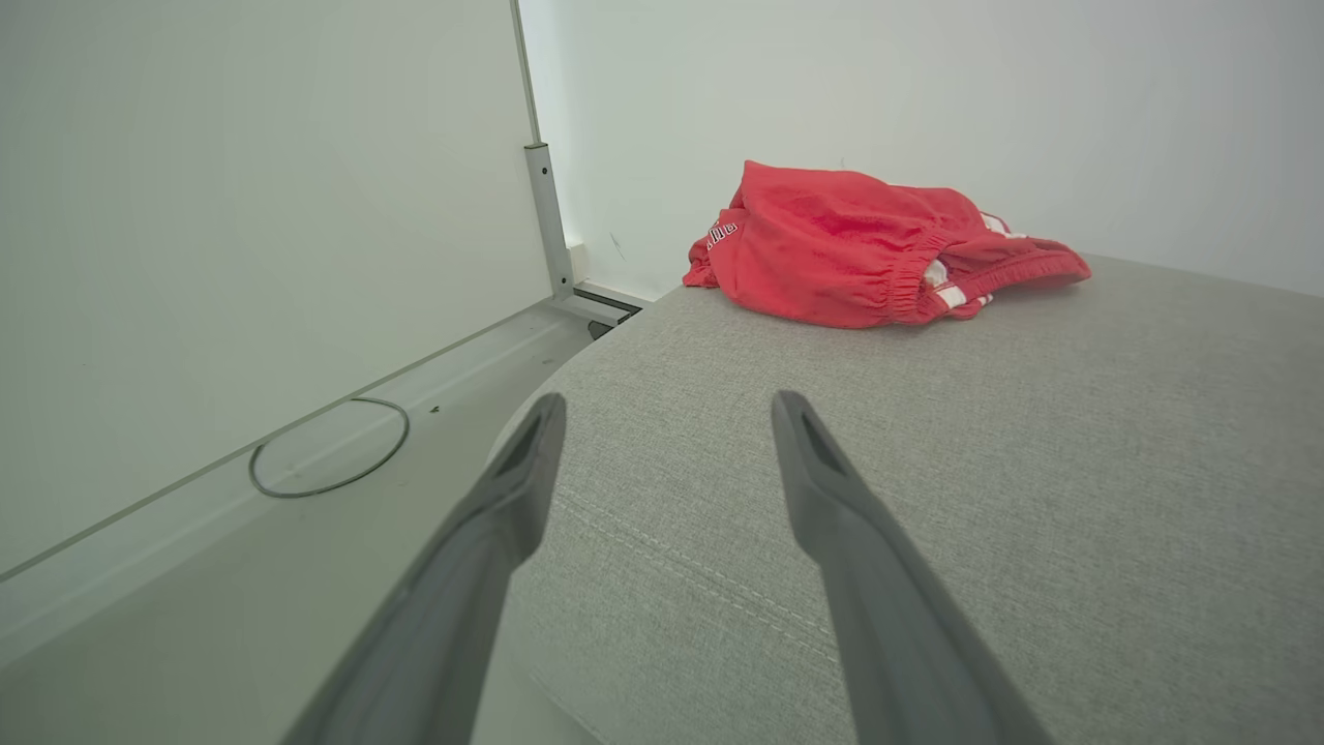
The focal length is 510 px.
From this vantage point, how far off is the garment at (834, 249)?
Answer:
About 0.341 m from the camera.
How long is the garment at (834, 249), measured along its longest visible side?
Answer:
It's about 0.268 m long.
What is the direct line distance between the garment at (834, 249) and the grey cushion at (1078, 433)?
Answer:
The distance is about 0.177 m.
